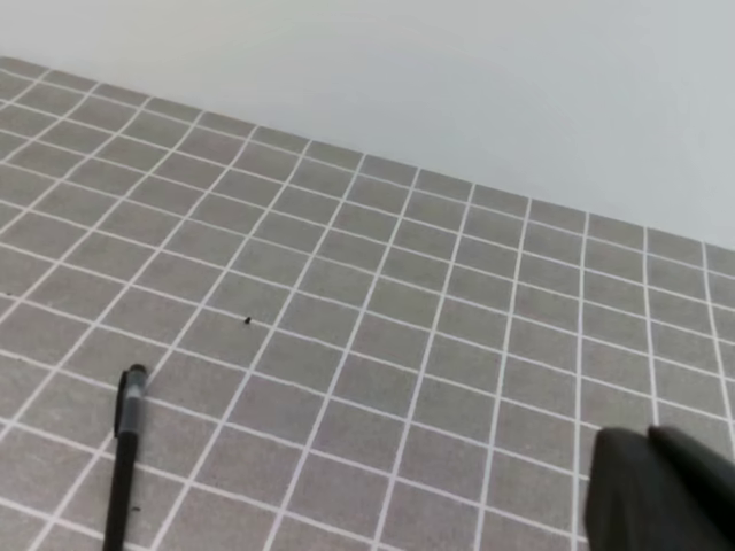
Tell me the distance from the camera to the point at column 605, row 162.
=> 0.680 m
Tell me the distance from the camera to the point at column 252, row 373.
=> 0.478 m
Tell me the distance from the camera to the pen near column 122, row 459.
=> 0.404 m
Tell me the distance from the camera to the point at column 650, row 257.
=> 0.703 m
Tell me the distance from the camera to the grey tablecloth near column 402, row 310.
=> 0.560 m
